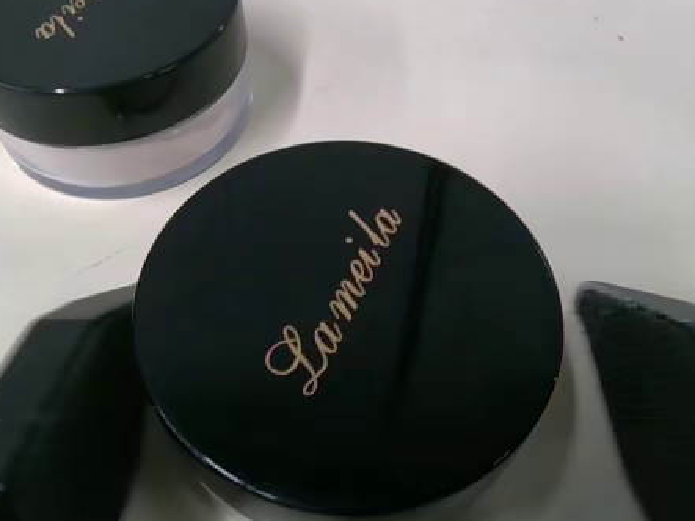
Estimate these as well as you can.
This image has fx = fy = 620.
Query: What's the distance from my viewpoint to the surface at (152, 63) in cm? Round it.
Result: 10 cm
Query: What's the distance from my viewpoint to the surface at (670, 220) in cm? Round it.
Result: 12 cm
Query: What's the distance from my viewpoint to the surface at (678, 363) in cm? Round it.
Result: 7 cm
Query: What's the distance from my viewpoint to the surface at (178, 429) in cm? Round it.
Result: 7 cm
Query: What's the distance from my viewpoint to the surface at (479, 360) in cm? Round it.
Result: 7 cm
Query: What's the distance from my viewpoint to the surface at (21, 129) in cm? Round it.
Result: 10 cm
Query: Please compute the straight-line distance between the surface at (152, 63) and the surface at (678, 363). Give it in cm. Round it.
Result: 8 cm
